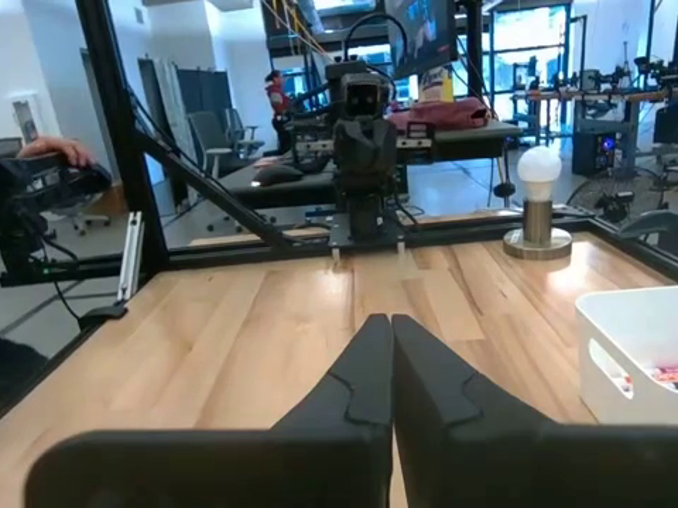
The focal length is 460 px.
camera to pixel (x=230, y=181) distance pls
(A) 275.8 centimetres (B) 79.0 centimetres (C) 181.8 centimetres (D) 119.8 centimetres
Answer: D
I'm wondering how far pixel (x=230, y=181) is from pixel (x=492, y=309).
(A) 85.6 centimetres (B) 53.2 centimetres
Answer: A
Looking at this photo, would you say pixel (x=311, y=186) is nearer to the camera than pixel (x=421, y=219)?
(A) No (B) Yes
Answer: A
Farther one, pixel (x=6, y=243) or pixel (x=50, y=123)?
(A) pixel (x=50, y=123) (B) pixel (x=6, y=243)
Answer: A
What's the 3D distance pixel (x=421, y=219) to pixel (x=6, y=243)?
(A) 33.4 centimetres (B) 70.5 centimetres (C) 15.8 centimetres (D) 148.7 centimetres
Answer: B
How far into the scene is pixel (x=492, y=309), counting from the camera?
(A) 28.7 centimetres (B) 168.4 centimetres (C) 93.4 centimetres (D) 51.8 centimetres
Answer: D
